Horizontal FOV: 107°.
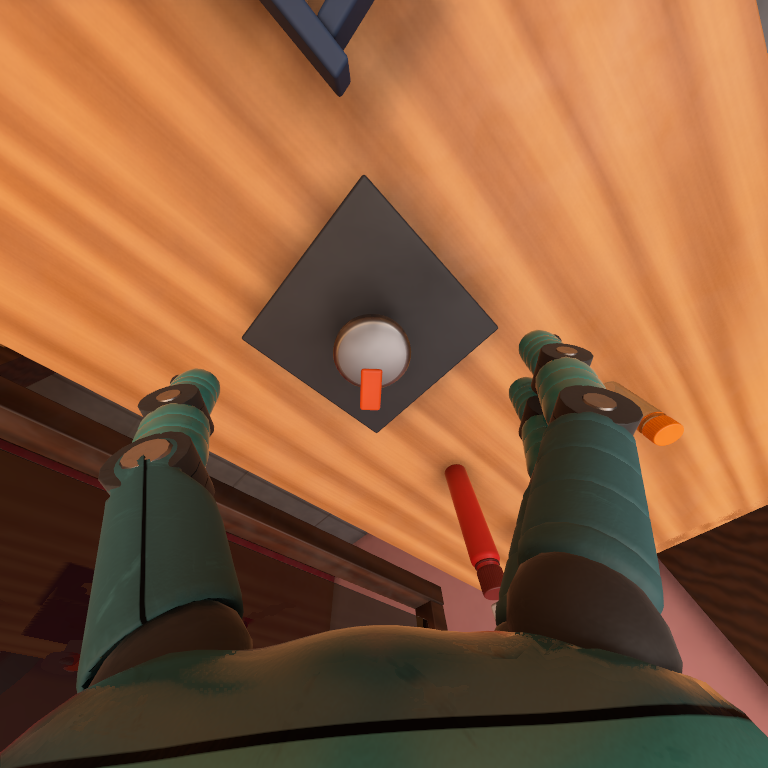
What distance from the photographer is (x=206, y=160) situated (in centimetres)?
18.7

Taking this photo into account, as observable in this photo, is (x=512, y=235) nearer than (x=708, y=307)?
Yes

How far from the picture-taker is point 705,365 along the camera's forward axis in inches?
11.26

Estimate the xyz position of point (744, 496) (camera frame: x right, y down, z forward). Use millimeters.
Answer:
(505, 158, 398)

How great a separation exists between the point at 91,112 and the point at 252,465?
301 mm

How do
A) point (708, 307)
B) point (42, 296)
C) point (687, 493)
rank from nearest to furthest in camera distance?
point (42, 296) < point (708, 307) < point (687, 493)

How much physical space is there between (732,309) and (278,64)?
40.7 cm

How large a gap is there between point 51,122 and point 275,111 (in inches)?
5.40

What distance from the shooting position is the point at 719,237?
22.6cm

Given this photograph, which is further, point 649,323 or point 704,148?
point 649,323

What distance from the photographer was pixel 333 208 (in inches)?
8.04

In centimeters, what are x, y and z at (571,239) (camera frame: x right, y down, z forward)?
(14.6, -11.3, 22.2)

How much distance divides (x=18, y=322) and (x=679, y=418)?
0.65 metres

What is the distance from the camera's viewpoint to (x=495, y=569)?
237 mm

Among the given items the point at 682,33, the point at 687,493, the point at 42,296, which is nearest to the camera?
the point at 682,33

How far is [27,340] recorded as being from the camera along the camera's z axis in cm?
24.1

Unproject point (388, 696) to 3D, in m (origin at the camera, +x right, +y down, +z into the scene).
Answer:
(0.000, 0.028, 0.025)

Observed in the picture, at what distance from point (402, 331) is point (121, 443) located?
357 millimetres

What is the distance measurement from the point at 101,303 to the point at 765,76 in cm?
48.9

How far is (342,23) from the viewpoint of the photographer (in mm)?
125

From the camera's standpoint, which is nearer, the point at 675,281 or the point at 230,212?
the point at 230,212

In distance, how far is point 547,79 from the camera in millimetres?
176

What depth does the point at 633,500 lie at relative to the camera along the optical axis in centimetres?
4.8
